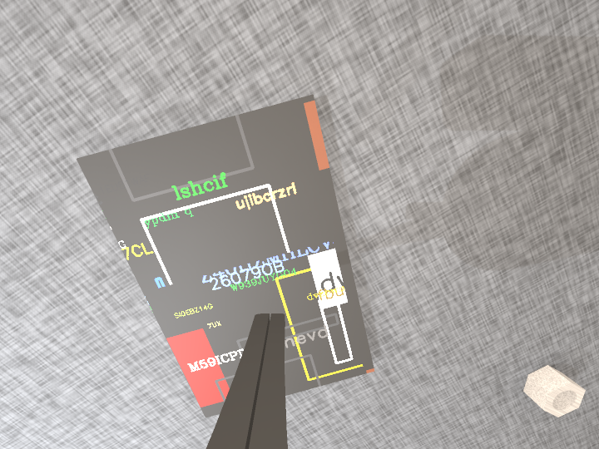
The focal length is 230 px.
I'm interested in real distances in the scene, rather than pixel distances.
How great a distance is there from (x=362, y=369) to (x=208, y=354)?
0.371 feet

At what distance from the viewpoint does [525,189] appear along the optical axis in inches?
6.24

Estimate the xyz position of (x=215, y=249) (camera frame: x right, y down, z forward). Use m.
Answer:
(-0.052, 0.016, 0.140)

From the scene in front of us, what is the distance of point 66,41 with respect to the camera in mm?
120

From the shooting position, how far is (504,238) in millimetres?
167

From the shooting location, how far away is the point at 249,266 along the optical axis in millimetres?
144

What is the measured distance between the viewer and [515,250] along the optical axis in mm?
170

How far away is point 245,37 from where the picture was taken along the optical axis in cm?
12.5

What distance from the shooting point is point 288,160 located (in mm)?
130

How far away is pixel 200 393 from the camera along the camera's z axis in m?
0.17

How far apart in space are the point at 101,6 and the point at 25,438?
312 millimetres

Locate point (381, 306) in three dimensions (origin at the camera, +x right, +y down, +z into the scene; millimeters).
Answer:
(63, 63, 173)

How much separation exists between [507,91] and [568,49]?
4.2 centimetres

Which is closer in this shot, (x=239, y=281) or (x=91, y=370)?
(x=239, y=281)

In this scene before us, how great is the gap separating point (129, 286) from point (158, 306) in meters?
0.03

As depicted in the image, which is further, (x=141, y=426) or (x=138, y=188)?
(x=141, y=426)

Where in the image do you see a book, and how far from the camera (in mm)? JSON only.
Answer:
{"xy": [238, 244], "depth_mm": 140}

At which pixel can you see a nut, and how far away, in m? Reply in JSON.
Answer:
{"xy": [550, 387], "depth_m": 0.187}

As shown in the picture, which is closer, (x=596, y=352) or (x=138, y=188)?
(x=138, y=188)
